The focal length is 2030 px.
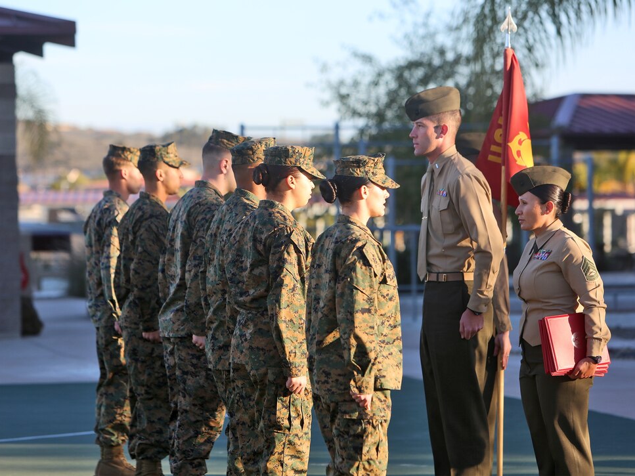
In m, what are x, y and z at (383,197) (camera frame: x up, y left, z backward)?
(0.20, -0.33, -10.17)

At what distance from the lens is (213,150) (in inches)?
477

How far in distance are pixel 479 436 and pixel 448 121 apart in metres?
1.72

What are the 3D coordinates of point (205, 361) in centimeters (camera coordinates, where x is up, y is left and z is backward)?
(-71, 64, -1162)

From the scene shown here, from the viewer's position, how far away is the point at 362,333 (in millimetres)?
9540

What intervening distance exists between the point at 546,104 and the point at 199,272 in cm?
4778

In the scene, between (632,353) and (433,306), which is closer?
(433,306)

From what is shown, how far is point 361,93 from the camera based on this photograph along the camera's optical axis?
181ft

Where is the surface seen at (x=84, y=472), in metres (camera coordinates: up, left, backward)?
(-1.54, 1.53, -13.35)

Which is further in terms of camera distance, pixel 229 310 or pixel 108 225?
pixel 108 225

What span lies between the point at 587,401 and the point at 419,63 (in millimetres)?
44323

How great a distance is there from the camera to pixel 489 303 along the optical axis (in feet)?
34.5

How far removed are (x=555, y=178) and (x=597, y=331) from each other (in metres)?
0.89

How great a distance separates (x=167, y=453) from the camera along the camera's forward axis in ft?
40.6

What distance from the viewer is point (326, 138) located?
62.5 metres

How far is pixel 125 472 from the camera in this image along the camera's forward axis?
42.7 ft

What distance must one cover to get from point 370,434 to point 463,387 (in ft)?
3.64

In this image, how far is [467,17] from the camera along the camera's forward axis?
25.5 meters

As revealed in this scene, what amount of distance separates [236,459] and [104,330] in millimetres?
3437

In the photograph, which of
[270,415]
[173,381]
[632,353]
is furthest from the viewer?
[632,353]

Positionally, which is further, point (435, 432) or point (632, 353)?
point (632, 353)

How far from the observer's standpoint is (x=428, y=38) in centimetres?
5470

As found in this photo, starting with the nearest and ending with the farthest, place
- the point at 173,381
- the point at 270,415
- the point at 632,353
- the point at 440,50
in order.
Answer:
the point at 270,415 < the point at 173,381 < the point at 632,353 < the point at 440,50
